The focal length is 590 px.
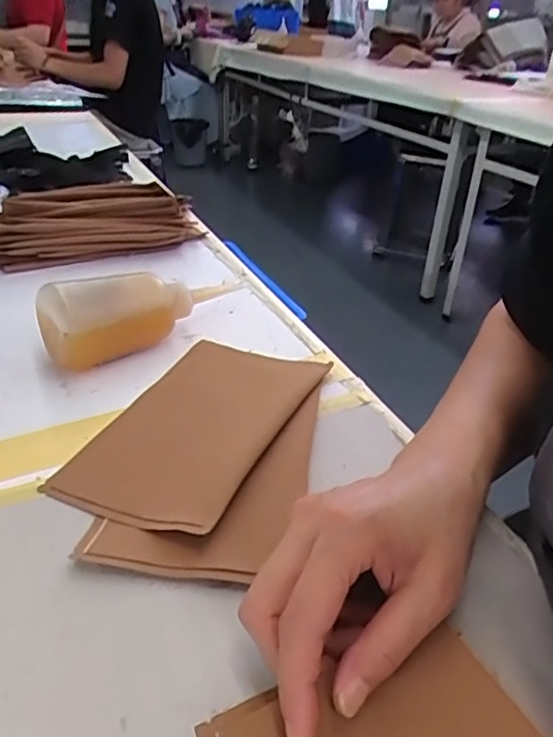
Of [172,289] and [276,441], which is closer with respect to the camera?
[276,441]

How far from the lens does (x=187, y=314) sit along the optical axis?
500 millimetres

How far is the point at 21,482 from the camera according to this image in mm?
347

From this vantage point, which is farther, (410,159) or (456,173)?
(410,159)

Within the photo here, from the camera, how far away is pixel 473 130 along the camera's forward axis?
2.131m

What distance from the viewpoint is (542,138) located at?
2.266 m

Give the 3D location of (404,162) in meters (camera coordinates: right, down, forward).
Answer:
(0.580, -0.934, 2.686)

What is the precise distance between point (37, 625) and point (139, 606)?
0.153 feet

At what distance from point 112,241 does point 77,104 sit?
0.961 meters

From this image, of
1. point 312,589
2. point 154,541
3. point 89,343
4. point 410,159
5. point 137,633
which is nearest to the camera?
point 312,589

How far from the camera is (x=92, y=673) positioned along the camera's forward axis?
25.6cm

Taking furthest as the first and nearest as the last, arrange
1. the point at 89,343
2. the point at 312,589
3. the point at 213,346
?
the point at 213,346 > the point at 89,343 > the point at 312,589

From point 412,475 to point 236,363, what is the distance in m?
0.202

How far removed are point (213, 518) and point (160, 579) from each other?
40 millimetres

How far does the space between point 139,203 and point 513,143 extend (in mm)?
1912

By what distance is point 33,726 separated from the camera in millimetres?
238

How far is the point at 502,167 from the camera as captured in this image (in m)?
2.056

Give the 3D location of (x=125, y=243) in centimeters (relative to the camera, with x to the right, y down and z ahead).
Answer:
(-16.1, -13.3, 63.0)

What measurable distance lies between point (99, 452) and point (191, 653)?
0.485ft

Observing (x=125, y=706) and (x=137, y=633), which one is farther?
(x=137, y=633)

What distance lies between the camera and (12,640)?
267mm

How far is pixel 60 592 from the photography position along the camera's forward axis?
28.8 cm

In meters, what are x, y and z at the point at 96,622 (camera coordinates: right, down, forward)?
(-0.083, 0.118, 0.275)
